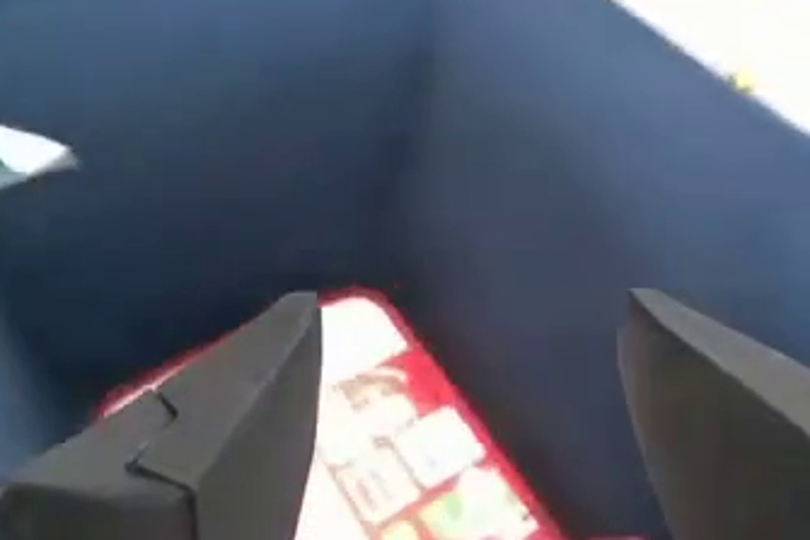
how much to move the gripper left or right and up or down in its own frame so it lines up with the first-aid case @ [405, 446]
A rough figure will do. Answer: Shift 1 cm left and 17 cm down.
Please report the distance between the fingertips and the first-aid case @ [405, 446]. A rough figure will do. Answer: I estimate 26 cm.
